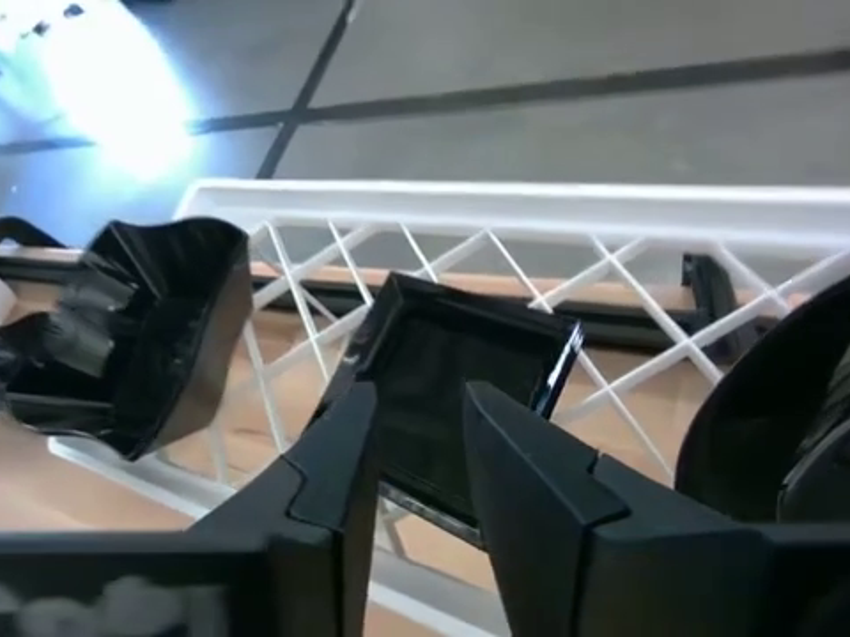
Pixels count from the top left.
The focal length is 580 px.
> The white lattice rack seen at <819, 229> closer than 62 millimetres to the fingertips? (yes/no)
no
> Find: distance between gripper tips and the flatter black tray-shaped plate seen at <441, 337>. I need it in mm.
66 millimetres
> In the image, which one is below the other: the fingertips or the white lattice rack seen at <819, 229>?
the fingertips
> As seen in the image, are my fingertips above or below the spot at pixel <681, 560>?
above
